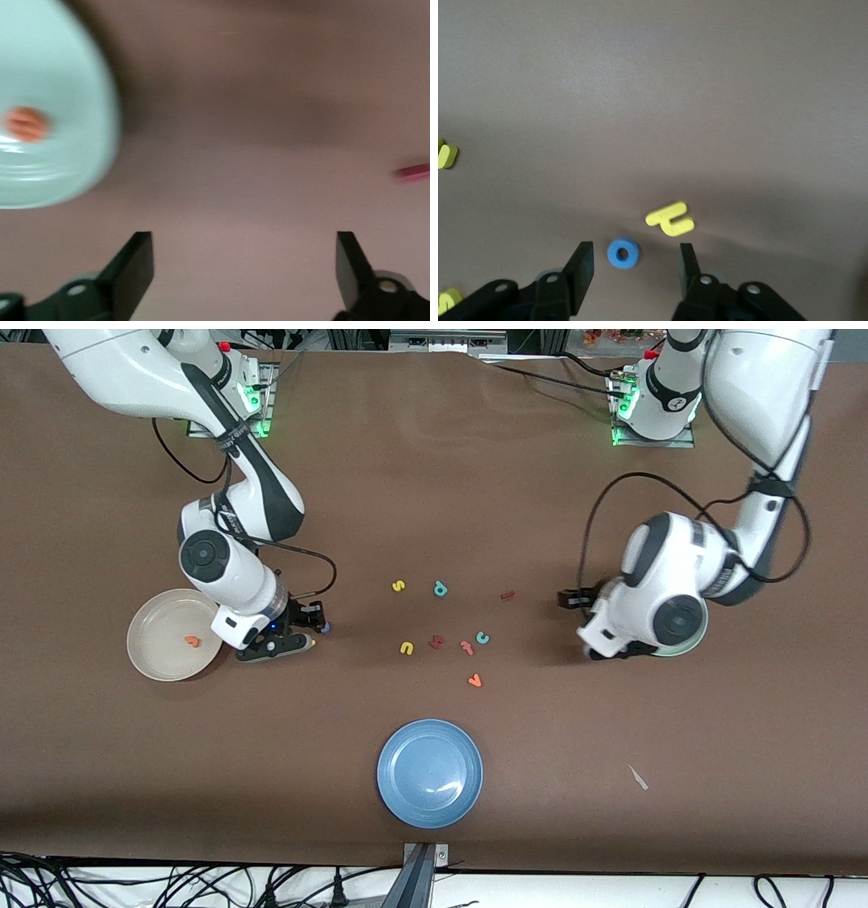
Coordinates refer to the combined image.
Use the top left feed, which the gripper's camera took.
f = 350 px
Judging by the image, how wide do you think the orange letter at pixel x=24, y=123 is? Roughly 3.1 centimetres.
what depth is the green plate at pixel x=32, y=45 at Roughly 20.5 centimetres.
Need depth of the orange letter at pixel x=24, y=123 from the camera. Roughly 23.4 centimetres.
